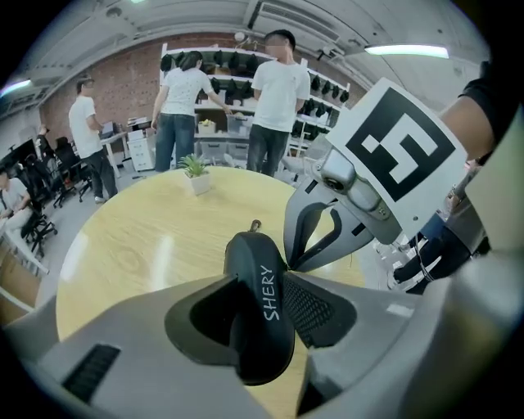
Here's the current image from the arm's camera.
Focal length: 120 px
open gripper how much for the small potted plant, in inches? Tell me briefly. The small potted plant has a width of 1.8 inches.
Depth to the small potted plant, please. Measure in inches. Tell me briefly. The range from the camera to the small potted plant is 9.4 inches.
